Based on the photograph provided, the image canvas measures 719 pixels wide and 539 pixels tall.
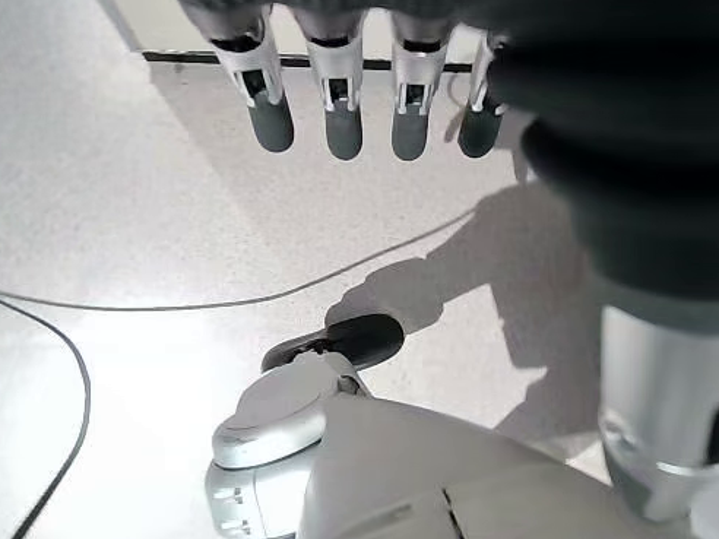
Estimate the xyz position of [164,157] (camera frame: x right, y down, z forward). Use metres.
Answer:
(-0.247, -0.143, 0.576)

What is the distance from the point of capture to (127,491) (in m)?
0.535

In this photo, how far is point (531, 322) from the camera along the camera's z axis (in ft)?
2.137

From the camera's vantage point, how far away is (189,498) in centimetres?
54.7

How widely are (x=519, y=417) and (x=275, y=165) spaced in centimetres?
49.4

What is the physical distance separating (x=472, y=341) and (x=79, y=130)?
1.903 feet

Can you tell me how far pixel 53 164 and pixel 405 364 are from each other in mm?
507

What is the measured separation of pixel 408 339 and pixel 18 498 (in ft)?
1.623

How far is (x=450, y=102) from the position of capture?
664 millimetres

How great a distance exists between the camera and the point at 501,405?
25.03 inches

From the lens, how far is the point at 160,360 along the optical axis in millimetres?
548

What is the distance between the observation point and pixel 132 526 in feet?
1.755

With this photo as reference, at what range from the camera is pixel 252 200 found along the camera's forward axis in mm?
595

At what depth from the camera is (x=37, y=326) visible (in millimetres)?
525

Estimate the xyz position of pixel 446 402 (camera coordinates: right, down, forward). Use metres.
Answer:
(0.123, 0.187, 0.624)

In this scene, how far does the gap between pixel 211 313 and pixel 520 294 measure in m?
0.434

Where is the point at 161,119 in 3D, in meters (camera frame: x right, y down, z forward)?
(-0.253, -0.193, 0.583)

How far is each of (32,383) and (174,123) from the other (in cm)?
35.2
